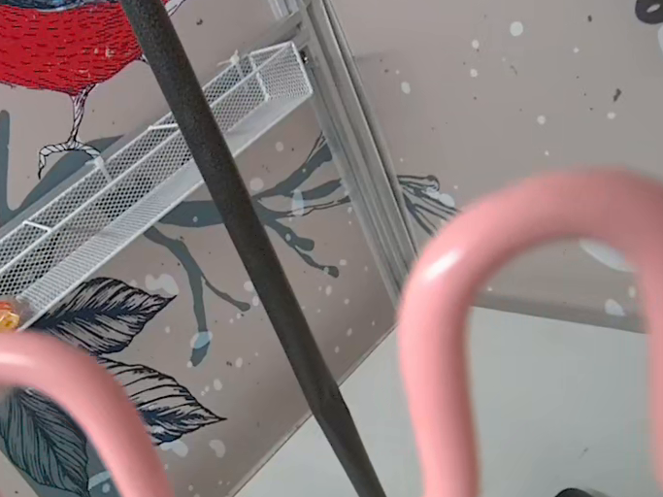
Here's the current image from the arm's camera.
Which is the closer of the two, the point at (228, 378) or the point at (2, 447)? the point at (2, 447)
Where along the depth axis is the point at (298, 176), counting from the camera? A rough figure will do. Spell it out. eighty-five centimetres
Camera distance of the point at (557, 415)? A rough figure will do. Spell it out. sixty-six centimetres
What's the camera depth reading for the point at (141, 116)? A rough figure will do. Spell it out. seventy-one centimetres
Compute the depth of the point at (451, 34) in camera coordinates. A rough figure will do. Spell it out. seventy-four centimetres
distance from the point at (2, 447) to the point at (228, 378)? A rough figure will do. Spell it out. twenty-nine centimetres
